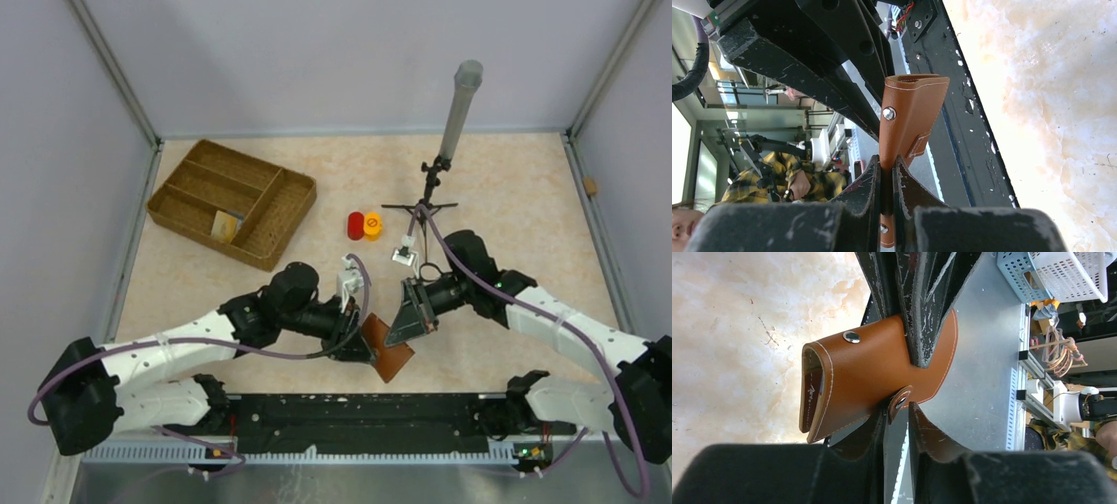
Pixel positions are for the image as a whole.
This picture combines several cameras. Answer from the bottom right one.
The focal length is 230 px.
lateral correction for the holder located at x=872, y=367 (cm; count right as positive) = -1.1
